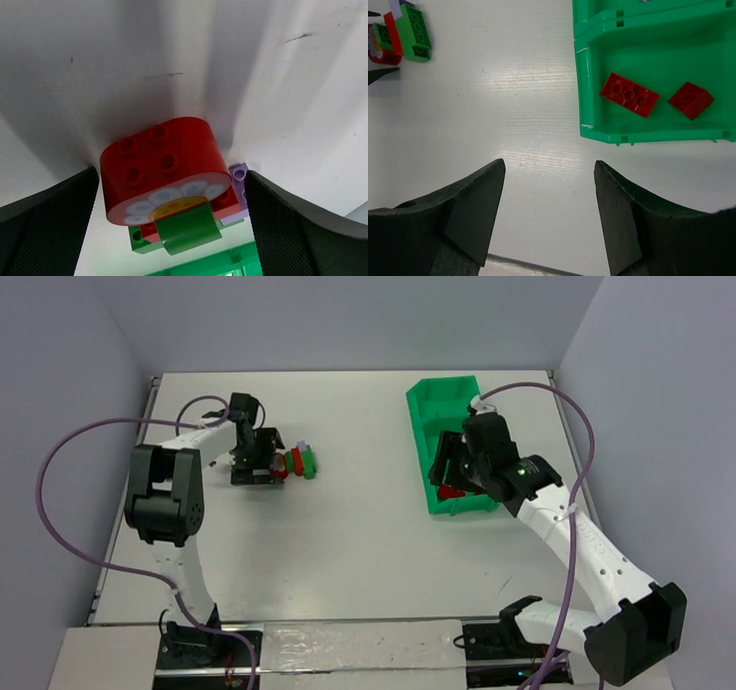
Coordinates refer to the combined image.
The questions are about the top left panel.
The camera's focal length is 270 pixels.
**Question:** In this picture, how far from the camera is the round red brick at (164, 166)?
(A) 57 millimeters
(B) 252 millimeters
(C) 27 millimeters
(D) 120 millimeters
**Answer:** (D)

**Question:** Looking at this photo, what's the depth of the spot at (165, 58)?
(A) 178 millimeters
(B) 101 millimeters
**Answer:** (B)

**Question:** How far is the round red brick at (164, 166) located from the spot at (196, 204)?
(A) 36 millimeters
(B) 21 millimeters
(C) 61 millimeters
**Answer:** (A)

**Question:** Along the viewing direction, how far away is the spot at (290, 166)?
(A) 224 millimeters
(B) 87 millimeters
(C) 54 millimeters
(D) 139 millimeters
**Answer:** (A)

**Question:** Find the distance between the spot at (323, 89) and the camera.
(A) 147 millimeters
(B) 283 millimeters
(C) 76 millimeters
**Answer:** (A)

